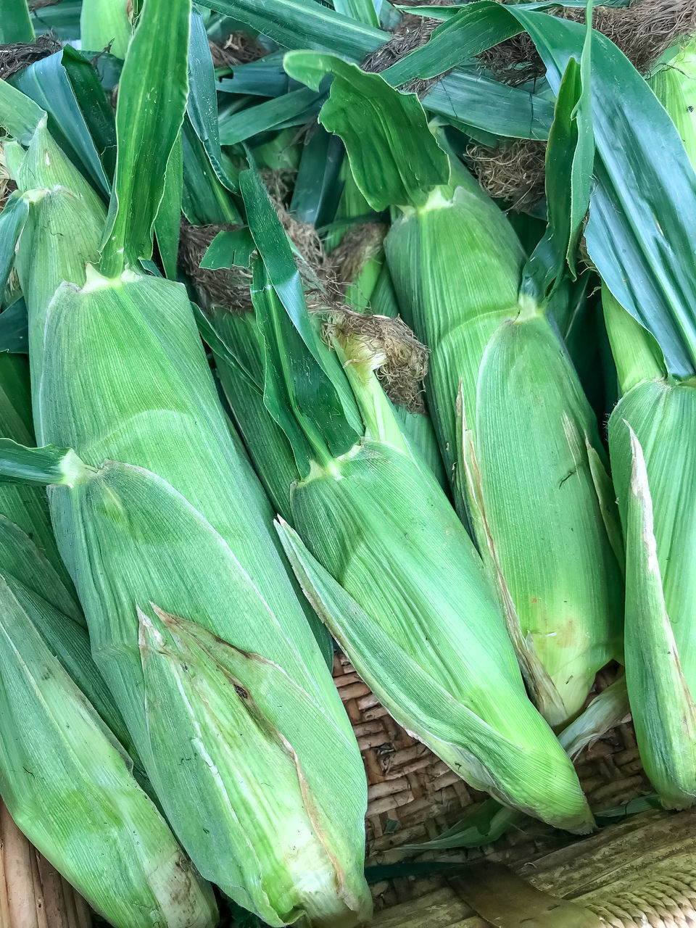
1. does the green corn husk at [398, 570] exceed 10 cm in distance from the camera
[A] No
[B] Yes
[B]
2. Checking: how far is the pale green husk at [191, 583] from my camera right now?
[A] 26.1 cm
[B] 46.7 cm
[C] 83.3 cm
[A]
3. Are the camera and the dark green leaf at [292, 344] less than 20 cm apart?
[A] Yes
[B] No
[B]
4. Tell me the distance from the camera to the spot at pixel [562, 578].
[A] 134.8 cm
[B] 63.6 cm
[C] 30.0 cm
[C]
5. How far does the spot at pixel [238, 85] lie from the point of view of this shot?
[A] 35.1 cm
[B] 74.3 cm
[A]
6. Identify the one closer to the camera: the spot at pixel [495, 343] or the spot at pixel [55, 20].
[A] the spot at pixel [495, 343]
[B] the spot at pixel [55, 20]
[A]
